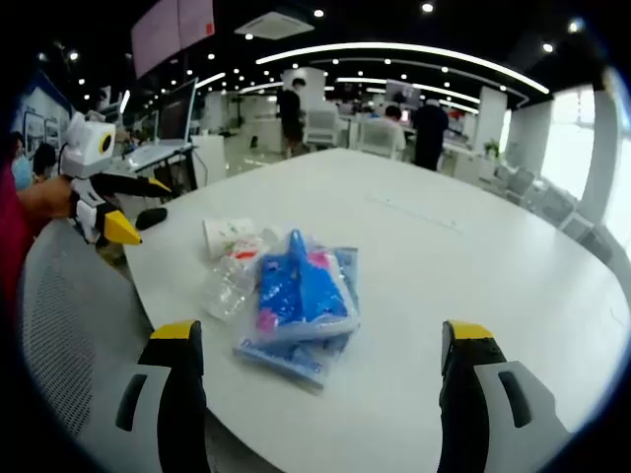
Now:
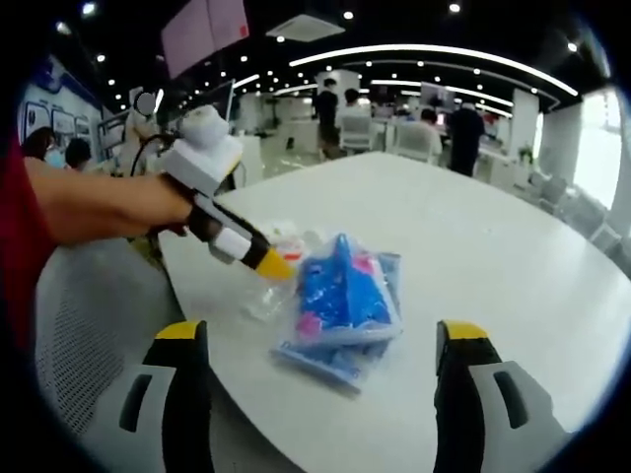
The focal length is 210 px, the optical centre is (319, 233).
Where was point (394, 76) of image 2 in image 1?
[360, 73]
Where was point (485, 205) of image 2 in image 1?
[448, 197]
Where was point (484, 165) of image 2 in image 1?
[449, 159]
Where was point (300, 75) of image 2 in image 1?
[266, 73]
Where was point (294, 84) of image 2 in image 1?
[259, 82]
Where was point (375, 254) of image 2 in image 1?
[331, 249]
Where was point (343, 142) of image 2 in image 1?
[308, 138]
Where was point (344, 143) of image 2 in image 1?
[309, 139]
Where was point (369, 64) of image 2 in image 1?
[335, 62]
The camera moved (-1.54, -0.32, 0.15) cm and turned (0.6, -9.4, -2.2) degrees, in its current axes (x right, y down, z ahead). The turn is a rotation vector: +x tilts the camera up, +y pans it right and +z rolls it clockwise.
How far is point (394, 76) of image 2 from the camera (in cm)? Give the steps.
Match in image 1: (360, 73)
Lens distortion: too large to triangulate
Depth ≈ 401.0 cm
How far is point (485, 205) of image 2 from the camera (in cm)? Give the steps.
Match in image 1: (448, 197)
Lens distortion: too large to triangulate
Depth ≈ 55.8 cm
